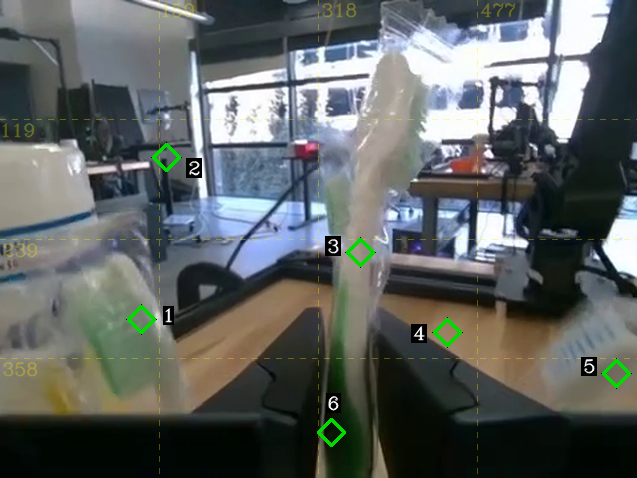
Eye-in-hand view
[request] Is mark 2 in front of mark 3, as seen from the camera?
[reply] Nope.
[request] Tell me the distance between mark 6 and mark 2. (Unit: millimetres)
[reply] The distance is about 4665 millimetres.
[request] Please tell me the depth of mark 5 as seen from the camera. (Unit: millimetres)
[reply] It's 112 millimetres away.
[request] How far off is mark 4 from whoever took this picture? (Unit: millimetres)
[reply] Somewhere near 468 millimetres.
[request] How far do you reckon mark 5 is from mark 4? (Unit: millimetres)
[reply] About 368 millimetres, straight-line.
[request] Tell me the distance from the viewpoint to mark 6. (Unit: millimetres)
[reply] 88 millimetres or so.
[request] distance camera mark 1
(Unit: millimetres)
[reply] That's 97 millimetres.
